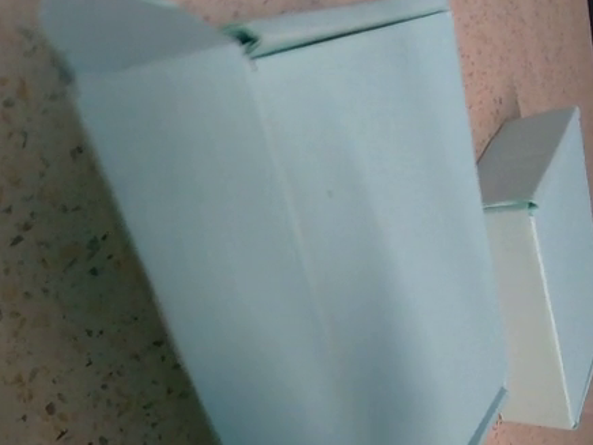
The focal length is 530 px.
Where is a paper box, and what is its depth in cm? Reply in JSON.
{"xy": [532, 166], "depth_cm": 26.0}
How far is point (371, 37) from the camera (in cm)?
13.5
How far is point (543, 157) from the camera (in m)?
0.264
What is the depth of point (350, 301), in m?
0.131
